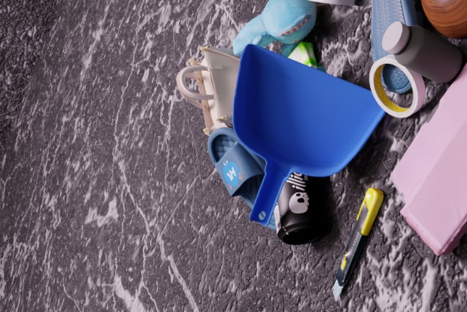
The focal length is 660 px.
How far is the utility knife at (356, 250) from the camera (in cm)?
101.4
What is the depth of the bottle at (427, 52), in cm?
91.8
